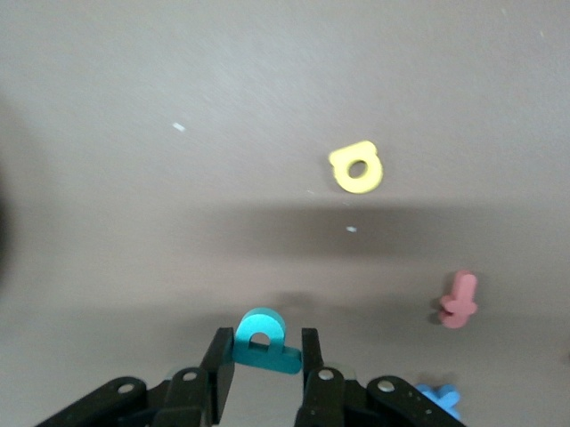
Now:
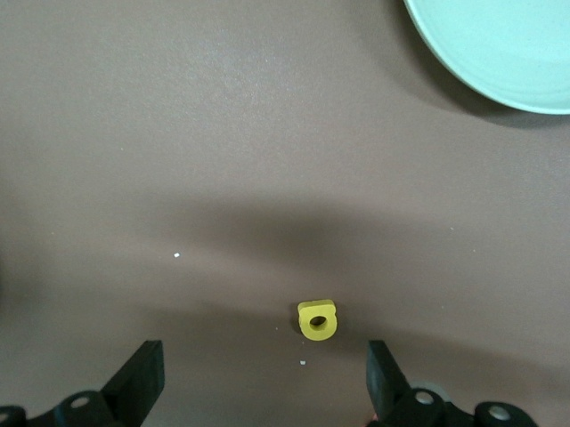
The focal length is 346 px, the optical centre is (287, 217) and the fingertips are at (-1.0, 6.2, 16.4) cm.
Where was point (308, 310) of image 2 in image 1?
[342, 153]
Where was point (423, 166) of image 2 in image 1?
out of view
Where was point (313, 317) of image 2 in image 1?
[349, 162]
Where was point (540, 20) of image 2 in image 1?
out of view
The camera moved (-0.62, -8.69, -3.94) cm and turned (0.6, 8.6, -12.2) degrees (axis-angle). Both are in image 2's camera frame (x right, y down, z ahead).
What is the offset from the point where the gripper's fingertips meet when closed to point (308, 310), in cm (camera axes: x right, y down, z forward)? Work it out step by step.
Match in image 1: (342, 153)
Lens distortion: small
Without the rotation = (342, 153) rotated by (-0.6, -8.6, 12.2) degrees = (302, 165)
Disparity in y = 165 - 310 = -145 px
Pixels from centre = 165 - 217 = -52 px
Depth = (focal length * move down - pixels from centre * move ahead) / disparity = (346 * (-8.69) - (-52) * (-3.94)) / (-145) = (-3006.74 - 204.88) / (-145) = -3211.62 / (-145) = 22.1 cm
Right of the camera = (x - centre x) * depth / focal length = (308 - 287) * 22.1 / 346 = 1.3 cm
Down from the camera = (y - centre y) * depth / focal length = (310 - 217) * 22.1 / 346 = 5.9 cm
Offset = (right, down, depth) - fingertips = (1.3, 5.9, 22.1) - (-1.0, 6.2, 16.4) = (2.3, -0.3, 5.7) cm
Between the fingers? no
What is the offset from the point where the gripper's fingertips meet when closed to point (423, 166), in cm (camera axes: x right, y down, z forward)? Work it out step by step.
Match in image 1: out of view, so can't triangulate
Depth by eye: about 21.5 cm
Right of the camera = (x - centre x) * depth / focal length = (423 - 287) * 21.5 / 346 = 8.5 cm
Down from the camera = (y - centre y) * depth / focal length = (166 - 217) * 21.5 / 346 = -3.2 cm
Offset = (right, down, depth) - fingertips = (8.5, -3.2, 21.5) - (-1.0, 6.2, 16.4) = (9.5, -9.4, 5.1) cm
Between the fingers? no
